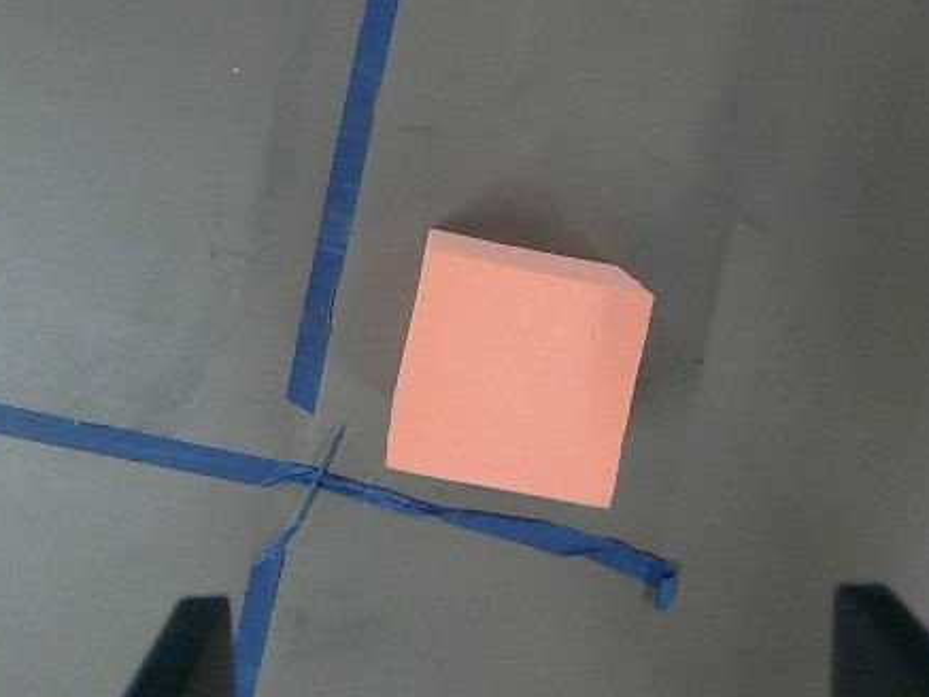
1. What is the forward (approach-axis) distance from the jaw tips to the orange block? Answer in cm.
Only counting the approach direction, the orange block is forward of the fingertip plane by 10.2 centimeters.
2. Quick one: in the hand's frame, is the orange block up or down from the tool line, and how far? Answer in cm.
According to the wrist camera, the orange block sits relative to the claw's center line at 2.2 centimeters up.
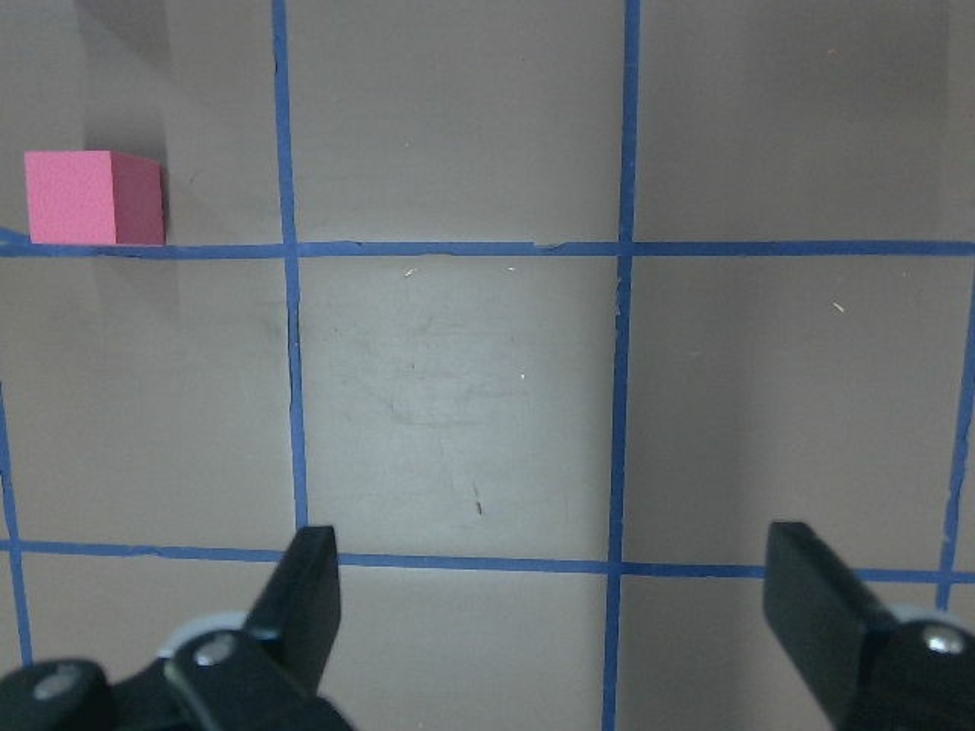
3. What is the forward (approach-axis) distance from the jaw tips to the pinkish-red block? Answer in cm.
Only counting the approach direction, the pinkish-red block is forward of the fingertip plane by 32.0 centimeters.
4. Quick one: in the hand's frame, is the pinkish-red block up or down from the tool line, and how far? Answer in cm.
According to the wrist camera, the pinkish-red block sits relative to the claw's center line at 8.2 centimeters up.
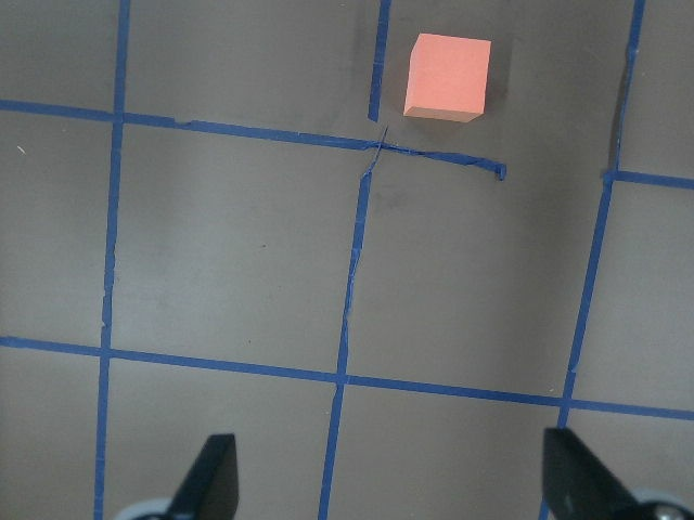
5. What is the forward (approach-axis) distance from the jaw tips to the orange block? Answer in cm.
Only counting the approach direction, the orange block is forward of the fingertip plane by 28.4 centimeters.
6. Quick one: in the hand's frame, is the orange block up or down from the tool line, and how far? Answer in cm.
According to the wrist camera, the orange block sits relative to the claw's center line at 17.9 centimeters up.
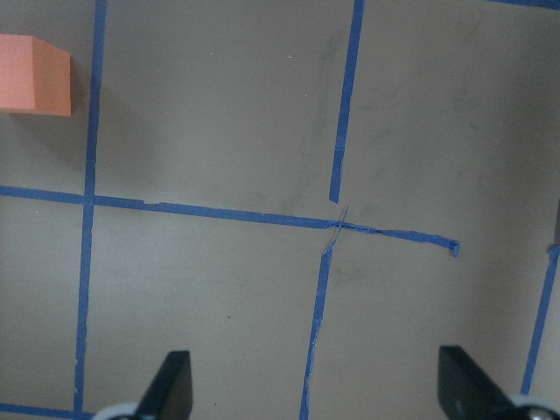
7. What is the forward (approach-axis) distance from the jaw tips to the orange block? Answer in cm.
Only counting the approach direction, the orange block is forward of the fingertip plane by 18.8 centimeters.
8. Quick one: in the hand's frame, is the orange block up or down from the tool line, and how far? Answer in cm.
According to the wrist camera, the orange block sits relative to the claw's center line at 15.9 centimeters up.
